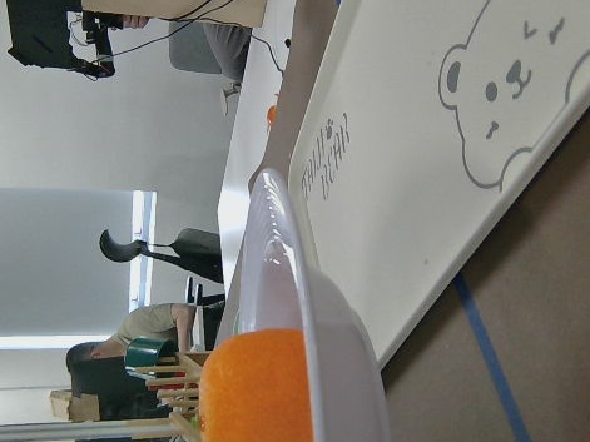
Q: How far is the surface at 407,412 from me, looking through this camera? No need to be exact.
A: about 38 centimeters
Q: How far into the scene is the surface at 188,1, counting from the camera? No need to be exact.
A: about 123 centimeters
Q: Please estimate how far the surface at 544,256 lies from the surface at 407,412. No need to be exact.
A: about 17 centimeters
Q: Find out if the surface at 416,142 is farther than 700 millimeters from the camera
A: no
